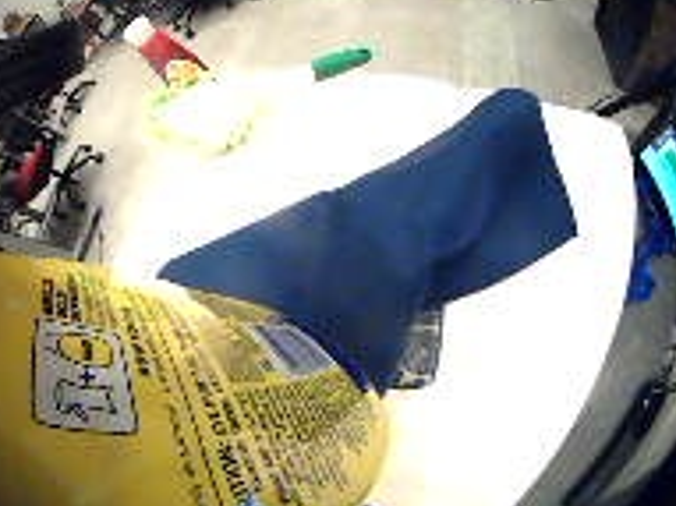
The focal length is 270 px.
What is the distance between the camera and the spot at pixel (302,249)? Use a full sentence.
The camera is separated from the spot at pixel (302,249) by 18 cm.

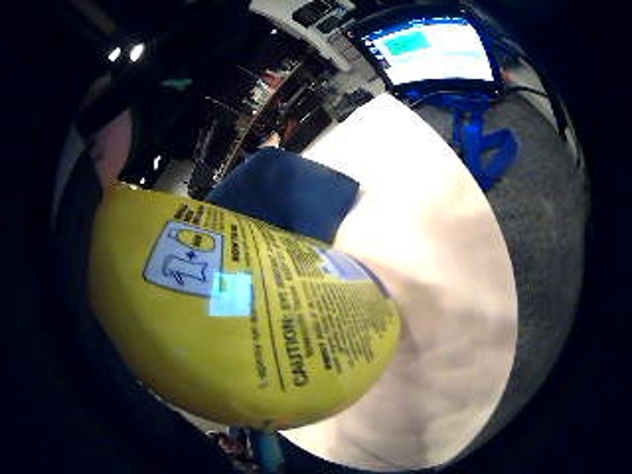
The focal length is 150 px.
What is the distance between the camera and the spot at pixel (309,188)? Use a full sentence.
The camera is separated from the spot at pixel (309,188) by 15 cm.

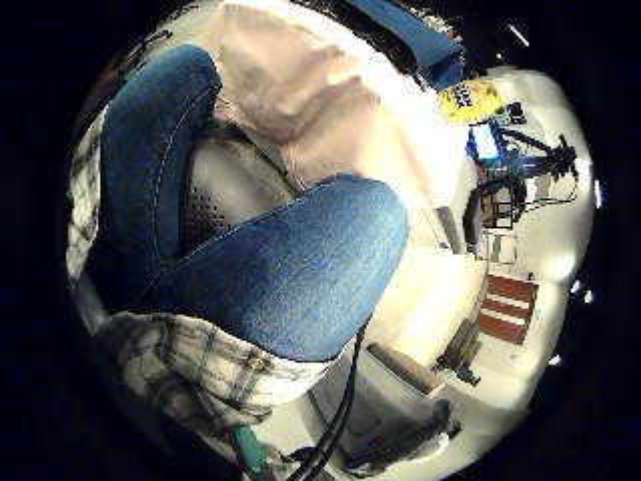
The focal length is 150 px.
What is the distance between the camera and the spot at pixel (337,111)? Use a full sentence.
The camera is separated from the spot at pixel (337,111) by 21 cm.

